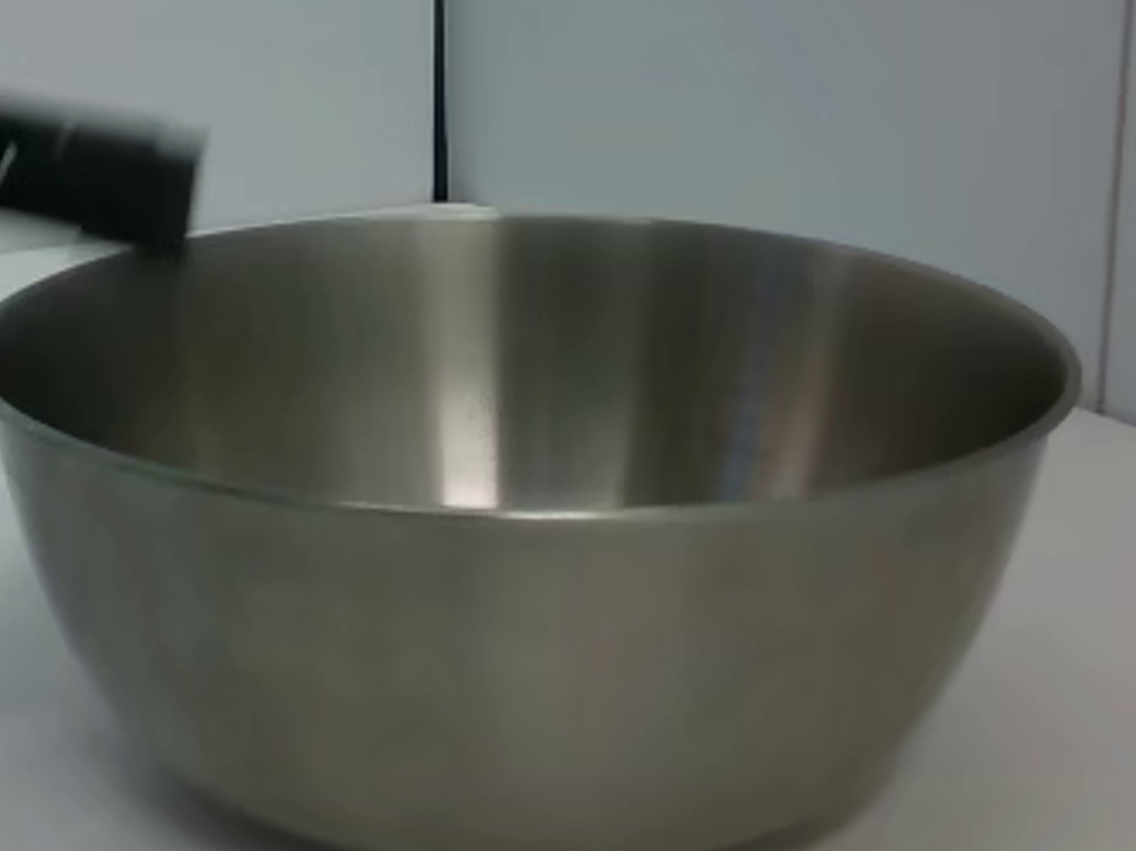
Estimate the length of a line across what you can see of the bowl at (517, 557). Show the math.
True size ~ 18.1 cm
Opposite edges: (18, 512), (1002, 575)
Size in pixels = sqrt((1002 - 18)**2 + (575 - 512)**2) = 986 px
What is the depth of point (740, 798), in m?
0.367
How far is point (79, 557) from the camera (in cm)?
37.3
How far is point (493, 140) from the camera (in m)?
0.958
